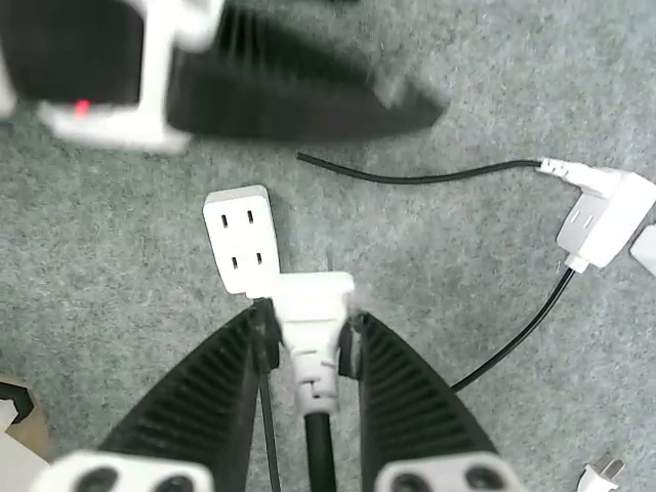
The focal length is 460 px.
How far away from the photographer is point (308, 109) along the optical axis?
8.6 cm

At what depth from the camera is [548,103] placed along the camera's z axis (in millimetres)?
232

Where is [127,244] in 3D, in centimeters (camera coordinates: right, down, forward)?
(-10.3, -0.1, 22.9)

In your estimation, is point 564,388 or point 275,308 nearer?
point 275,308

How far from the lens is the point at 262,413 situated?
0.886 ft

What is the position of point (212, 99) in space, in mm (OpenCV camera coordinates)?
(-22, -25, 81)

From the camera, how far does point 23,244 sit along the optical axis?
0.22m

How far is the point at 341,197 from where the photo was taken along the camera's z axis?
0.767 ft

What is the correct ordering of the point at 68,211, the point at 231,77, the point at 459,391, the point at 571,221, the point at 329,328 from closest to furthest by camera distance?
the point at 231,77 → the point at 329,328 → the point at 68,211 → the point at 571,221 → the point at 459,391

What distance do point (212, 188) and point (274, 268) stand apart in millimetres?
49

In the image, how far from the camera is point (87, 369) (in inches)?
9.73

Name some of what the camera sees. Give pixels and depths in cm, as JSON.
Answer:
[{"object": "white plug", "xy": [313, 296], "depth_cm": 12.5}, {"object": "cabled socket", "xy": [605, 215], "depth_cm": 23.6}, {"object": "white socket strip", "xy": [240, 240], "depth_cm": 21.7}]

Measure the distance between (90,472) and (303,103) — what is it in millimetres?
70

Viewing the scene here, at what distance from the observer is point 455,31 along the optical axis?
0.705 ft

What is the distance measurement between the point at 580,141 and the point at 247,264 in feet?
0.60

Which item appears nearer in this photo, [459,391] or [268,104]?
[268,104]

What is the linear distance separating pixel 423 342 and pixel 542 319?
0.237ft

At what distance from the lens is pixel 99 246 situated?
22.7 centimetres
